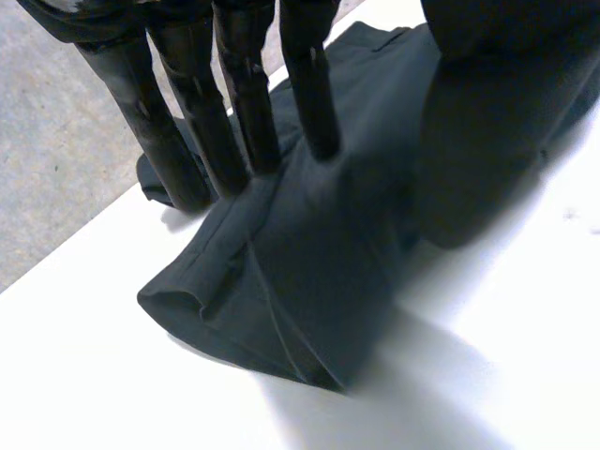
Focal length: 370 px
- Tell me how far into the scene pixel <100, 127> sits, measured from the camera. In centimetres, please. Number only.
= 63.3
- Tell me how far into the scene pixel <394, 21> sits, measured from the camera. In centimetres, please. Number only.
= 59.6
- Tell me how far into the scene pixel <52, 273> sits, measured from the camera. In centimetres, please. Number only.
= 51.7
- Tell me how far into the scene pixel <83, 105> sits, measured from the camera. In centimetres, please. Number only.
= 61.2
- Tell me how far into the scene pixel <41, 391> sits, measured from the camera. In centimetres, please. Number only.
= 30.0
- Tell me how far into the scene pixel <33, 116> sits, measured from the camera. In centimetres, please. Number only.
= 57.8
